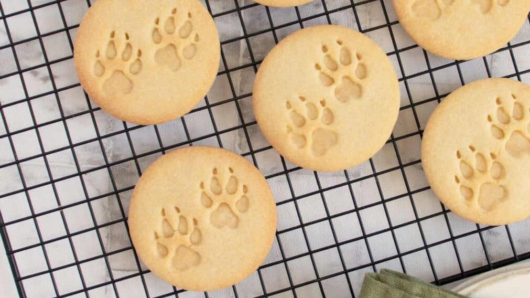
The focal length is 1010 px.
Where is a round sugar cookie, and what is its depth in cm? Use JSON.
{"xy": [147, 51], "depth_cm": 47.1}
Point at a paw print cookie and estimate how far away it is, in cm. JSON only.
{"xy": [496, 151], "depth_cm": 47.5}
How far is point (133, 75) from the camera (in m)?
0.470
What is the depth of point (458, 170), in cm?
47.7
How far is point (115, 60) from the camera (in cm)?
47.0
